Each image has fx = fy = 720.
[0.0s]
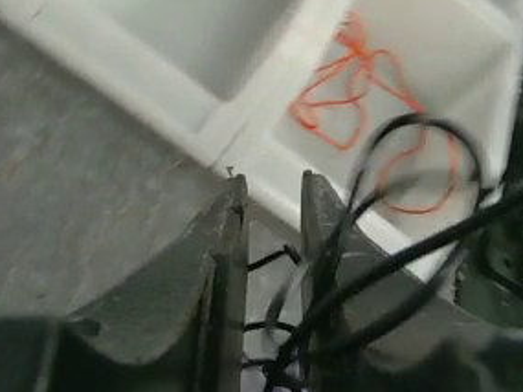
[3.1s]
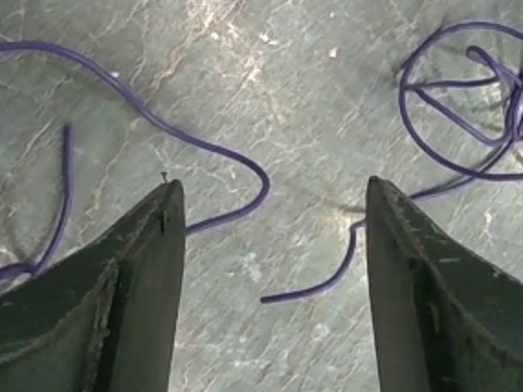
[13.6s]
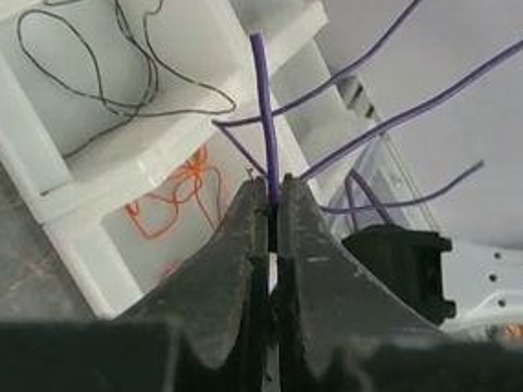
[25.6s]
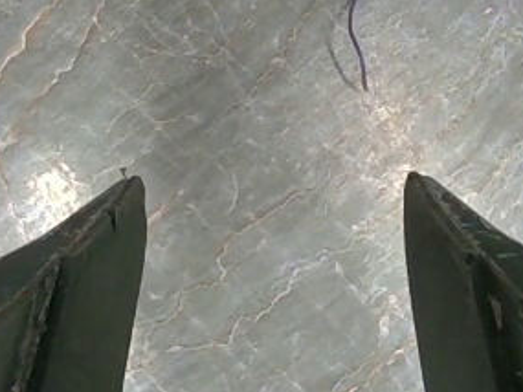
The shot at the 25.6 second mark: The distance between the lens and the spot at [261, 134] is 33 centimetres.
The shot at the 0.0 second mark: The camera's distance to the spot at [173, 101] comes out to 33 centimetres.
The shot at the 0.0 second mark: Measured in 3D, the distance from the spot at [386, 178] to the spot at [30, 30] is 22 centimetres.
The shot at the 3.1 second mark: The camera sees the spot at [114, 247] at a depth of 11 centimetres.
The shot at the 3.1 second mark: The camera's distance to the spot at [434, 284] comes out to 9 centimetres.
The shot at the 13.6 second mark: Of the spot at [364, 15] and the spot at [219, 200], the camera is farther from the spot at [364, 15].
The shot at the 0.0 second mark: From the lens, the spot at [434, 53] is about 45 centimetres away.
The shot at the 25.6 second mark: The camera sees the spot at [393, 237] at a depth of 35 centimetres.
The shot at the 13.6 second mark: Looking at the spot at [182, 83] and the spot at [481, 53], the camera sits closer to the spot at [182, 83].
